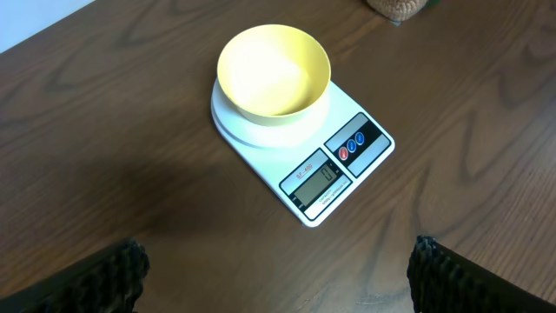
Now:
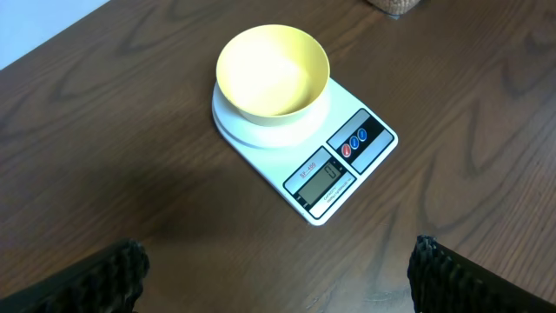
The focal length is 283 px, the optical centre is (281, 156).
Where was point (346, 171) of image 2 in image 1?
[342, 174]
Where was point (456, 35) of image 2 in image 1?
[456, 44]
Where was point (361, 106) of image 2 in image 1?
[360, 110]
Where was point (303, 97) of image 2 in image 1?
[303, 99]
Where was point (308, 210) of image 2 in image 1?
[303, 212]
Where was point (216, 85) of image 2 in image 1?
[216, 82]
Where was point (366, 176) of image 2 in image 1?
[361, 180]
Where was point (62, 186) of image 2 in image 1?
[55, 177]
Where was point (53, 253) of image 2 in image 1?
[43, 245]
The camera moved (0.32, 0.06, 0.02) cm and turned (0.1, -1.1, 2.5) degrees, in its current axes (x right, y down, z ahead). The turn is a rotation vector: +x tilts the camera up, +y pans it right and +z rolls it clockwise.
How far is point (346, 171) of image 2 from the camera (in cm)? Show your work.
Match in image 1: (342, 174)
Lens distortion: small
Corrected for the turn = (342, 174) rotated by (-0.1, 1.1, -2.5) degrees = (348, 172)
Parallax in x = 348 − 346 = 2 px, too small to triangulate
Depth ≈ 32.2 cm
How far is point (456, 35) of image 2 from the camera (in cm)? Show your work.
Match in image 1: (456, 44)
Lens distortion: small
Corrected for the turn = (456, 44) rotated by (-0.1, 1.1, -2.5) degrees = (458, 35)
Parallax in x = 458 − 456 = 2 px, too small to triangulate
Depth ≈ 42.0 cm
